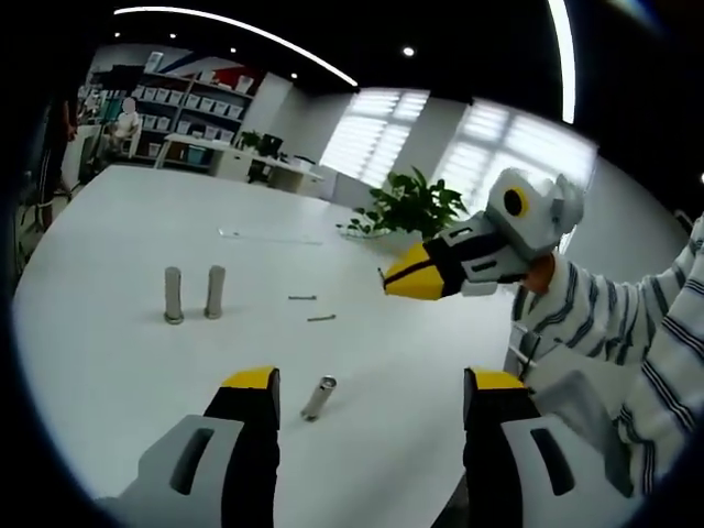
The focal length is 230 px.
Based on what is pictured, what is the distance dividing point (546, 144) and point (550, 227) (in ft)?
9.345

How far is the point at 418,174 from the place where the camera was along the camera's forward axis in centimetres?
88.6

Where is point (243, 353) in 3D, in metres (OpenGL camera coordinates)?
(-0.138, -0.093, -0.221)

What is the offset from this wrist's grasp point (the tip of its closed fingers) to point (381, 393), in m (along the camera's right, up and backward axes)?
(0.013, -0.096, -0.148)

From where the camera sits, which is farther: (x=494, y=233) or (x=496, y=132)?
(x=496, y=132)

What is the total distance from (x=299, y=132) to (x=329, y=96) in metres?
1.120

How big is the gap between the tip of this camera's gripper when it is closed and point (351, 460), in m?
0.130

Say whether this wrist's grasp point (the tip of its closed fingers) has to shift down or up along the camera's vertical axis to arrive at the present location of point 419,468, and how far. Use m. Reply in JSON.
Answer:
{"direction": "down", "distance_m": 0.150}

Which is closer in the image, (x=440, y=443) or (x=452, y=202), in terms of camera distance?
(x=440, y=443)

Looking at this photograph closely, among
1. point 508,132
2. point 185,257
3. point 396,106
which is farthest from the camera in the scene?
point 396,106

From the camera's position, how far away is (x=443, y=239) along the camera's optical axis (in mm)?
207

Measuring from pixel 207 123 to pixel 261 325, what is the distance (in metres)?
5.240

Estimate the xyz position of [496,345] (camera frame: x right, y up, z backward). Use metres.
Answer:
(0.359, -0.213, -0.559)

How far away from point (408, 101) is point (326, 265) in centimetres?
362.8

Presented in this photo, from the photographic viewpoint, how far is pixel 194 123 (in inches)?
117.25

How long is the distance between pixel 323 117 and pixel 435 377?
527.2 centimetres

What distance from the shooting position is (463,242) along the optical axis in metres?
0.202

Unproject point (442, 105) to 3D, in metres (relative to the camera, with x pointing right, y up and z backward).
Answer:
(1.019, 2.255, -2.500)

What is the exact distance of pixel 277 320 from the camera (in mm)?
298

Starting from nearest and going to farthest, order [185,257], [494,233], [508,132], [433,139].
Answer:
[494,233] → [185,257] → [508,132] → [433,139]

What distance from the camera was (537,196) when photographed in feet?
0.462

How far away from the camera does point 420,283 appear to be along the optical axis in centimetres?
18.7

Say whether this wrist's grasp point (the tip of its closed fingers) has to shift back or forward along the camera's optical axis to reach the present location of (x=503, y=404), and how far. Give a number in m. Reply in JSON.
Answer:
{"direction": "back", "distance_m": 0.050}

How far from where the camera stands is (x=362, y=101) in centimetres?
354.3

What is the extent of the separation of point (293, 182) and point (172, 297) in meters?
3.355

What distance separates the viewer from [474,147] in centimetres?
233.3

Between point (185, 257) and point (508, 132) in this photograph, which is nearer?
point (185, 257)
